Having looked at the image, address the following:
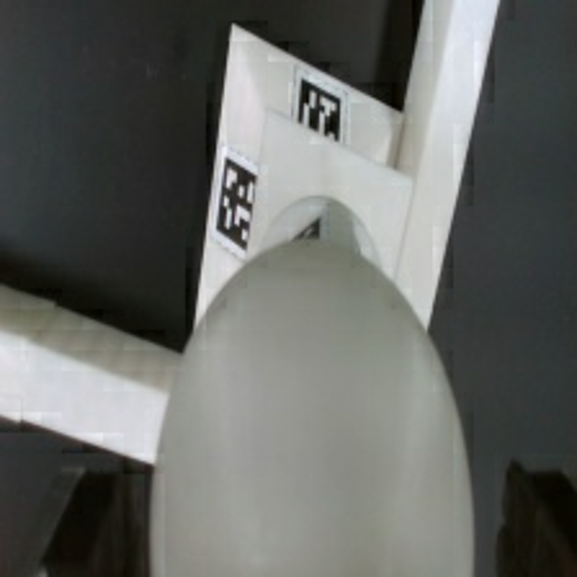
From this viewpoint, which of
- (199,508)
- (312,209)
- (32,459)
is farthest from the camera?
(32,459)

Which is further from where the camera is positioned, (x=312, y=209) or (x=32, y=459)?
(x=32, y=459)

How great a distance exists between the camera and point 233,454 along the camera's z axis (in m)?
0.066

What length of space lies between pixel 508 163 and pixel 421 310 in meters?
0.075

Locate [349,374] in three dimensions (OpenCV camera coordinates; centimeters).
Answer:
(0.9, 0.9, 6.7)

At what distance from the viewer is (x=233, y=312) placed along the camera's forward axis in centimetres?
7.1

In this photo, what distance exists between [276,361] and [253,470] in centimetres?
1.0

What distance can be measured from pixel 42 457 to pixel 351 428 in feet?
0.657

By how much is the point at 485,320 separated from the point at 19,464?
252 mm

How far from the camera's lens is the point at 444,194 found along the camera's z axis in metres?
0.185

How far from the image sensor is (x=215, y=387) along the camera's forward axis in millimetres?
68

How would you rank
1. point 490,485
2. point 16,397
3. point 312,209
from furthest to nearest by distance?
1. point 490,485
2. point 16,397
3. point 312,209

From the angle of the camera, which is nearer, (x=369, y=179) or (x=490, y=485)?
(x=369, y=179)

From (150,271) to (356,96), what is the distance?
4.37 inches

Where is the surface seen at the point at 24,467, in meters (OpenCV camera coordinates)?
(-0.136, 0.052, 0.207)

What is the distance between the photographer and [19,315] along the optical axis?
7.21 inches

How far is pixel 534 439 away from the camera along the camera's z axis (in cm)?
25.0

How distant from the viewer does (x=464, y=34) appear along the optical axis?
176mm

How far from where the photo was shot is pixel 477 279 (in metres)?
0.227

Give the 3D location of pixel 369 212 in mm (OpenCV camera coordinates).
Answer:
(28, -15, 148)

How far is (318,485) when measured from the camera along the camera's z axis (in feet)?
0.210

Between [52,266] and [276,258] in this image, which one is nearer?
[276,258]

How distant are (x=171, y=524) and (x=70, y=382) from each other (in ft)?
0.451
